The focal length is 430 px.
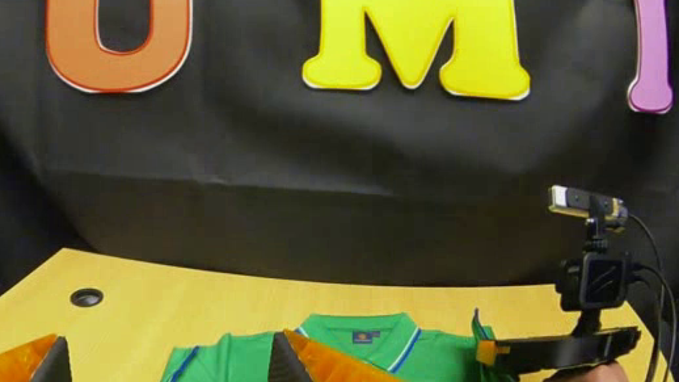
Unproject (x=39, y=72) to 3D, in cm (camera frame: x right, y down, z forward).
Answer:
(-48.9, -23.2, 54.5)

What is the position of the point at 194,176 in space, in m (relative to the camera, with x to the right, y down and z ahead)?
(-0.217, -0.024, 0.603)

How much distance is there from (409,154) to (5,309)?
630mm

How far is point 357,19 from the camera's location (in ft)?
1.800

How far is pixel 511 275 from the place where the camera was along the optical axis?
0.683 m

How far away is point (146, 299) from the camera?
536 millimetres

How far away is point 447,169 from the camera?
1.978 feet

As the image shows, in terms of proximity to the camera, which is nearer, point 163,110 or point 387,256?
point 163,110

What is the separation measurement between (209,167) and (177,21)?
257 mm

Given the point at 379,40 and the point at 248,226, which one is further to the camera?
the point at 248,226

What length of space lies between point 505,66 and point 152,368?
64.2 cm

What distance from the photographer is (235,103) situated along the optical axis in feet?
1.896

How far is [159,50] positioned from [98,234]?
1.237 ft

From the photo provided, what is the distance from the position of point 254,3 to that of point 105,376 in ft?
1.934

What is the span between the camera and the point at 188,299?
0.560m

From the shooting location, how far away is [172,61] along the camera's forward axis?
1.829 feet

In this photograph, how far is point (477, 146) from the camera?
59.3 centimetres

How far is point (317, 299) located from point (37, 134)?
0.565 m

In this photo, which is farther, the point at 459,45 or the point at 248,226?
the point at 248,226

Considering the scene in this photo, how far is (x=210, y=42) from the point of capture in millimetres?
554

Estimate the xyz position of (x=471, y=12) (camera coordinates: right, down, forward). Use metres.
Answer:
(0.215, -0.277, 0.544)
